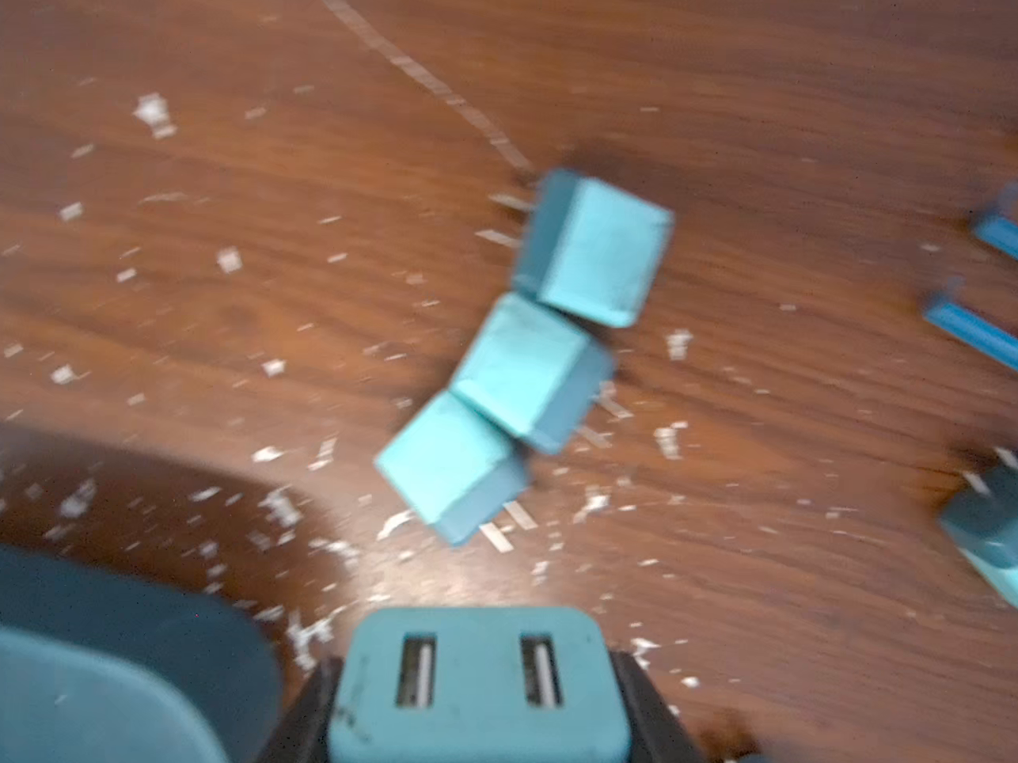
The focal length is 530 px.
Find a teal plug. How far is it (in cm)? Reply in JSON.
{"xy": [479, 729], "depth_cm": 6.8}
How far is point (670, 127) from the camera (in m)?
0.199
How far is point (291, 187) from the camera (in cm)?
21.5
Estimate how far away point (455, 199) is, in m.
0.209
